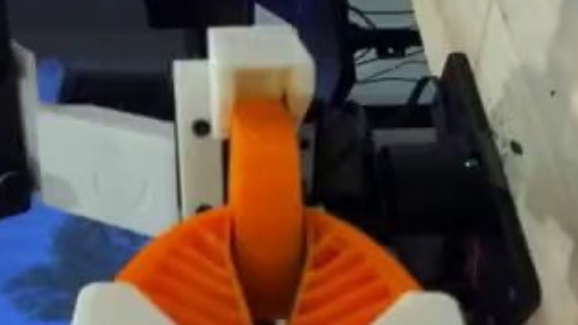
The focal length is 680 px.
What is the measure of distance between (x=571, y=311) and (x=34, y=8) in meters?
2.966

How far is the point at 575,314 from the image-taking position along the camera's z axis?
0.353 meters

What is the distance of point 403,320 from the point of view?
128 millimetres

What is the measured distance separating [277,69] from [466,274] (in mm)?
328

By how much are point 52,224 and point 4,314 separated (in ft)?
1.222

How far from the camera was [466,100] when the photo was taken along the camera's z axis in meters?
0.475

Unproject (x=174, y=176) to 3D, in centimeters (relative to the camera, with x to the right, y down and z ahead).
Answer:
(-5.3, 0.6, 31.1)

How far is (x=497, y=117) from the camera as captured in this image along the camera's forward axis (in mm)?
445

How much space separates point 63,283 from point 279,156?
2440mm

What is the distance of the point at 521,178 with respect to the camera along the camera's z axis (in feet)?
1.353

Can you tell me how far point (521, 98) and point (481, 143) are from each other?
0.048 metres

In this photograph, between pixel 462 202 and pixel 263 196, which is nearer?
pixel 263 196

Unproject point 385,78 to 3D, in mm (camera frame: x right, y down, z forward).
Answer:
(375, -330, 2694)

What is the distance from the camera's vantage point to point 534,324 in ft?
1.309

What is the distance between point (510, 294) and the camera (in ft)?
1.333

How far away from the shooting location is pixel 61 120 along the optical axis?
33.5 centimetres

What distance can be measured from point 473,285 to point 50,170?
285 millimetres

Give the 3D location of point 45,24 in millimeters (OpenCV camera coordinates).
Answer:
(-1057, -597, 2897)

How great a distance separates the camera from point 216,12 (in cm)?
238.8
